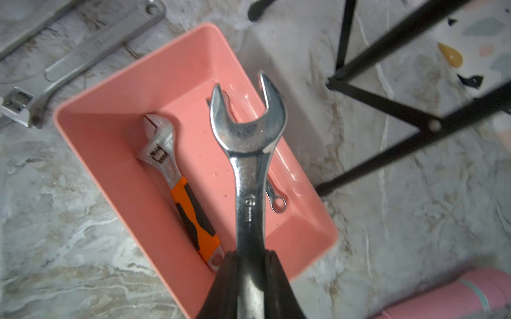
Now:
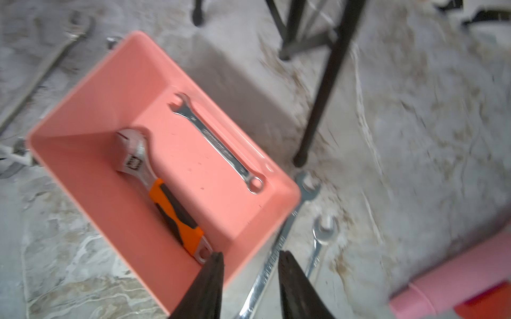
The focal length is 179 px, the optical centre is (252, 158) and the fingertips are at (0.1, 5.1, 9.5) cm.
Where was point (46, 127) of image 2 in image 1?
[78, 104]
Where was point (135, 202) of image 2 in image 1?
[153, 195]
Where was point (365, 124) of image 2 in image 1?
[382, 170]
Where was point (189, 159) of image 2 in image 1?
[218, 163]
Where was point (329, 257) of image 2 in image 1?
[326, 280]
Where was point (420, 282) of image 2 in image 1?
[391, 311]
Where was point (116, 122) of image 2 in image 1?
[146, 106]
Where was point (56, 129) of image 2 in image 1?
[87, 106]
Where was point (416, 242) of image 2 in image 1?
[395, 278]
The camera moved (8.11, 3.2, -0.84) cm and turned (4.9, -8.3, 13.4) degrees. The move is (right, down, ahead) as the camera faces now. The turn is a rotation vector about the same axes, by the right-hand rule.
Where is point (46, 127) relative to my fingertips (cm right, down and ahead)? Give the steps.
In image 1: (78, 104)
Lens distortion: small
With the camera's turn undone = (78, 104) rotated by (-4.9, 8.3, -13.4) degrees = (119, 159)
Shift in x = 119 - 46 = 73 px
Pixels from centre = 119 - 252 = -133 px
Depth = (focal length * move right - pixels from centre * move ahead) / shift = (179 * 8.11 - (-133) * (-0.84)) / 73 = (1451.69 - 111.72) / 73 = 1339.97 / 73 = 18.4 cm
Right of the camera: about -21.2 cm
Down from the camera: about -2.9 cm
Offset = (right, down, depth) - fingertips = (-21.2, -2.9, 18.4) - (0.1, 5.1, 9.5) = (-21.3, -8.0, 8.9) cm
If I closed now, would that point be between the fingertips? no
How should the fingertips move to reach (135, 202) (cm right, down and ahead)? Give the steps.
In image 1: (153, 195)
Lens distortion: small
With the camera's turn undone = (153, 195) rotated by (-4.9, 8.3, -13.4) degrees = (195, 227)
Shift in x = 195 - 135 = 60 px
Pixels from centre = 195 - 252 = -57 px
Depth = (focal length * move right - pixels from centre * move ahead) / shift = (179 * 8.11 - (-57) * (-0.84)) / 60 = (1451.69 - 47.88) / 60 = 1403.81 / 60 = 23.4 cm
Right of the camera: about -15.3 cm
Down from the camera: about 5.3 cm
Offset = (right, down, depth) - fingertips = (-15.3, 5.3, 23.4) - (0.1, 5.1, 9.5) = (-15.4, 0.2, 13.9) cm
If I closed now, would that point be between the fingertips? no
